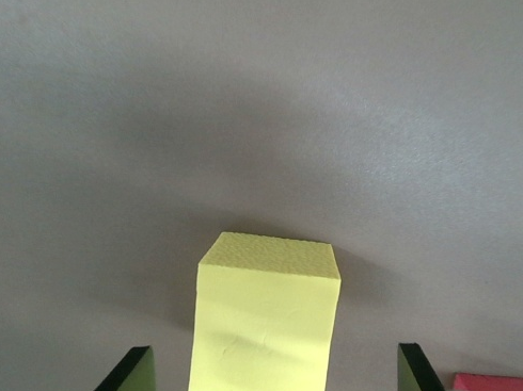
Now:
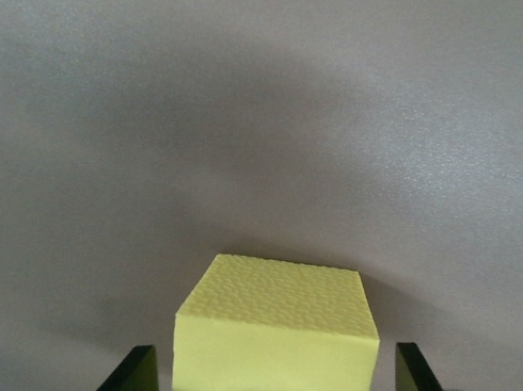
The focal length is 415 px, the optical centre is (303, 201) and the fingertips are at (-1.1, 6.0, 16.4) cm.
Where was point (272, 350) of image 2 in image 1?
[266, 288]
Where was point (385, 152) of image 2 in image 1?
[350, 152]
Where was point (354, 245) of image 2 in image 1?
[328, 224]
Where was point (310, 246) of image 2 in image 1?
[293, 225]
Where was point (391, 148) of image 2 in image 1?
[354, 149]
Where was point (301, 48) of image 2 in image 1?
[285, 75]
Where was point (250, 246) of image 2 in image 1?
[247, 226]
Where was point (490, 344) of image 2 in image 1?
[434, 299]
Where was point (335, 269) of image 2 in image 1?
[313, 242]
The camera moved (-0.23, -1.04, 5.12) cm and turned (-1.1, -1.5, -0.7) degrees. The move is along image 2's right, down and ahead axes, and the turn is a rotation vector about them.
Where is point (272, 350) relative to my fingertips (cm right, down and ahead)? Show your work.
Match in image 1: (266, 288)
Lens distortion: small
With the camera's turn undone = (266, 288) rotated by (1.1, 1.5, 0.7) degrees = (276, 279)
Parallax in y = 279 - 350 = -71 px
Pixels from centre = 279 - 201 = 78 px
Depth = (focal length × move down - pixels from centre × move ahead) / parallax = (415 × (-1.04) - 78 × 5.12) / (-71) = (-431.6 - 399.36) / (-71) = -830.96 / (-71) = 11.7 cm
Right of the camera = (x - centre x) × depth / focal length = (272 - 303) × 11.7 / 415 = -0.9 cm
Down from the camera = (y - centre y) × depth / focal length = (350 - 201) × 11.7 / 415 = 4.2 cm
From the fingertips = (right, down, depth) - fingertips = (-0.9, 4.2, 11.7) - (-1.1, 6.0, 16.4) = (0.2, -1.8, -4.7) cm
Between the fingers? no
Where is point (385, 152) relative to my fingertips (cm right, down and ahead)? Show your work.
Match in image 1: (350, 152)
Lens distortion: small
With the camera's turn undone = (350, 152) rotated by (1.1, 1.5, 0.7) degrees = (362, 144)
Parallax in x = 362 - 385 = -23 px
Pixels from centre = 362 - 303 = 59 px
Depth = (focal length × move right - pixels from centre × move ahead) / parallax = (415 × (-0.23) - 59 × 5.12) / (-23) = (-95.45 - 302.08) / (-23) = -397.53 / (-23) = 17.3 cm
Right of the camera = (x - centre x) × depth / focal length = (385 - 303) × 17.3 / 415 = 3.4 cm
Down from the camera = (y - centre y) × depth / focal length = (152 - 201) × 17.3 / 415 = -2.0 cm
From the fingertips = (right, down, depth) - fingertips = (3.4, -2.0, 17.3) - (-1.1, 6.0, 16.4) = (4.5, -8.0, 0.9) cm
Between the fingers? no
